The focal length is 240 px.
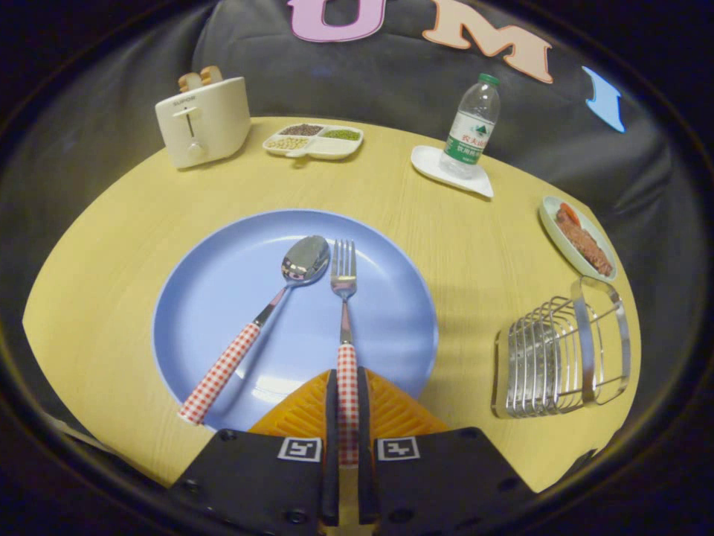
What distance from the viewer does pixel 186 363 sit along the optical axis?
5.26 inches

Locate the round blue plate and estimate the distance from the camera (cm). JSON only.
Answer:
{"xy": [220, 298], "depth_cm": 17.6}

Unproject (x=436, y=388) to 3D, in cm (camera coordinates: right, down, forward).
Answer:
(6.1, 10.5, 15.8)

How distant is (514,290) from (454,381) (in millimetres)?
133

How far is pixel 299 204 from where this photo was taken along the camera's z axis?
263mm

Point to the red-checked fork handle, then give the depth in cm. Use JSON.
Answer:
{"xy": [347, 387], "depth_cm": 11.7}

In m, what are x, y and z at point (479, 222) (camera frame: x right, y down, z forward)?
(0.158, -0.069, 0.282)

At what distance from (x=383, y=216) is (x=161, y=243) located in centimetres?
26.1

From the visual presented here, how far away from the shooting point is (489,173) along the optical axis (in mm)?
384

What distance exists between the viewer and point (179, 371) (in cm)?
12.5

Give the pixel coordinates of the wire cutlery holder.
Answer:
(562, 357)

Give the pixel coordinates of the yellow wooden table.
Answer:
(94, 298)

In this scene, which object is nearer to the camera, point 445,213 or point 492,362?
point 492,362

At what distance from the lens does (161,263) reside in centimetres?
19.8

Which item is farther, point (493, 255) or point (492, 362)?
point (493, 255)

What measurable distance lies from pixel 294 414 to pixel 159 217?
31.7cm

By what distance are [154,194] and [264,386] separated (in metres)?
0.365

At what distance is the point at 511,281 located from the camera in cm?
22.9

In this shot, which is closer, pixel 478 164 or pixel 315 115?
pixel 478 164

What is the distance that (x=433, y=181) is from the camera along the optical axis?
32.7cm

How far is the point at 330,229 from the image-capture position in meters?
0.217
